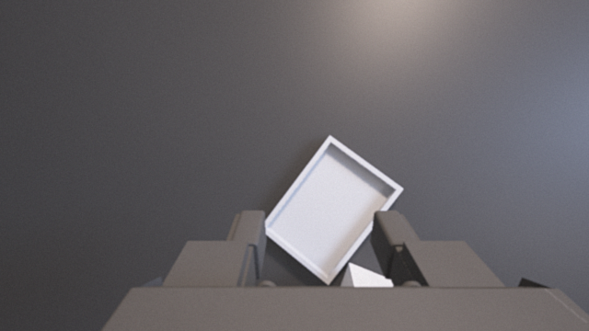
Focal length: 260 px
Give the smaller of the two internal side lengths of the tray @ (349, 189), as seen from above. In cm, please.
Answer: 6 centimetres
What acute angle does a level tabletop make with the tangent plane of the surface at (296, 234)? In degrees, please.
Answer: 0°
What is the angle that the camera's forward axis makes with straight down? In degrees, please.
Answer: 8°
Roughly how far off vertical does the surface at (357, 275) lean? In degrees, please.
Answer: 0°
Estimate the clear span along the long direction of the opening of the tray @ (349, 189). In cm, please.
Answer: 9 centimetres
